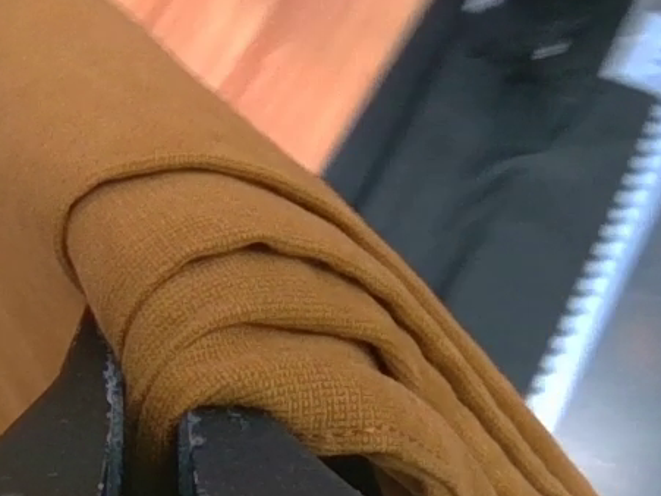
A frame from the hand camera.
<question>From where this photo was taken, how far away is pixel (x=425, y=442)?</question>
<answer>11.2 cm</answer>
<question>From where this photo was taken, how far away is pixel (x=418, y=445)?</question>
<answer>11.1 cm</answer>
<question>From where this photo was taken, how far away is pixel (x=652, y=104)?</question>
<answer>54.2 cm</answer>
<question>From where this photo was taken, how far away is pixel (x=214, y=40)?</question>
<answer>52.5 cm</answer>
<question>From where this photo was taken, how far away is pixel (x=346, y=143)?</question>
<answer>52.0 cm</answer>
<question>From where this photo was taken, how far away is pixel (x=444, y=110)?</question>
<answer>52.8 cm</answer>
